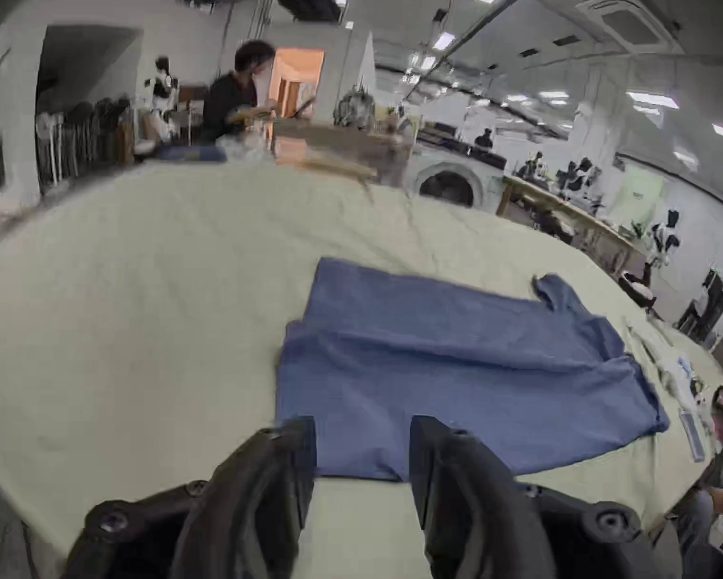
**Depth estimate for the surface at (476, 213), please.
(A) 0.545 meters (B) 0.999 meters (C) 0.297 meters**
B

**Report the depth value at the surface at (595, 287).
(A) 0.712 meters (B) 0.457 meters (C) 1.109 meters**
A

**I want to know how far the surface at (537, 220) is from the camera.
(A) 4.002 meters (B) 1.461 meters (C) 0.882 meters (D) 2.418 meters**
A

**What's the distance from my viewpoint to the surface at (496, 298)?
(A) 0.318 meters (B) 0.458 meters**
B

